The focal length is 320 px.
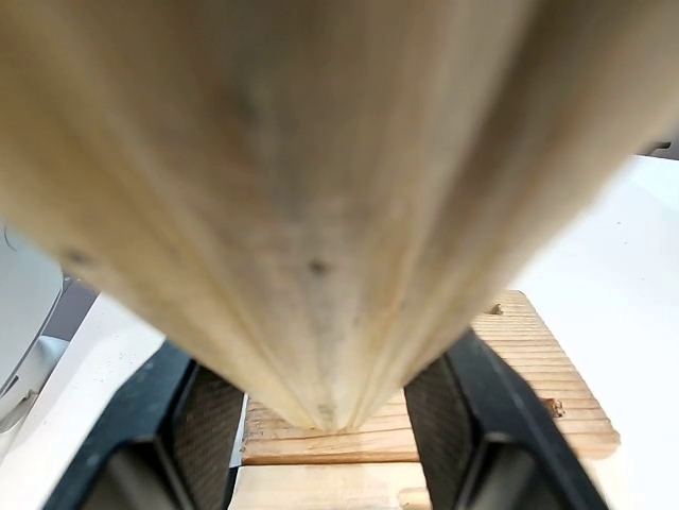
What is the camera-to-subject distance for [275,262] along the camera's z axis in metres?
0.048

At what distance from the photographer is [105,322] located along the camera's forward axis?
0.247 metres

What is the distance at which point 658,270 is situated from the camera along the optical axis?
34.2cm

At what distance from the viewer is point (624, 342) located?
26.8cm

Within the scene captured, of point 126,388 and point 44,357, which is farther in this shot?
point 44,357

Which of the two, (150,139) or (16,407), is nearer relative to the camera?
(150,139)

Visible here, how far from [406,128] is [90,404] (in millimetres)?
252

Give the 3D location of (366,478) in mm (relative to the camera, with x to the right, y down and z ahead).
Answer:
(12, 77, 121)

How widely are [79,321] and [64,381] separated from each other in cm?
5.3

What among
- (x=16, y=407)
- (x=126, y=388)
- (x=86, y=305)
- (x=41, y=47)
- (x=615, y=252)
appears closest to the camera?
(x=41, y=47)

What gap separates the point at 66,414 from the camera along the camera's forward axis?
19.7cm

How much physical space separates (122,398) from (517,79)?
7.9 cm

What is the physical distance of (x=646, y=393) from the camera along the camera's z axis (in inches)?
9.27

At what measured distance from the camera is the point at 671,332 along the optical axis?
279mm

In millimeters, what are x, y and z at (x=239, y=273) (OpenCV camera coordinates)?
(-14, 0, 49)

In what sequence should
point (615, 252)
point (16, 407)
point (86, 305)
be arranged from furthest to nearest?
point (615, 252), point (86, 305), point (16, 407)

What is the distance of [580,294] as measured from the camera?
12.05 inches

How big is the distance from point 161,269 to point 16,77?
0.026 m

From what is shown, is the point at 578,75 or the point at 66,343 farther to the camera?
the point at 66,343

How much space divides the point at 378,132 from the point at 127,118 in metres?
0.028

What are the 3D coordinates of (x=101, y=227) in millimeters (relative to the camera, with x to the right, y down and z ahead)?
(-31, -6, 43)

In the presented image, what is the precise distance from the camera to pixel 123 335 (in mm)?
241

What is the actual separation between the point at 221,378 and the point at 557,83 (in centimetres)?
7.7
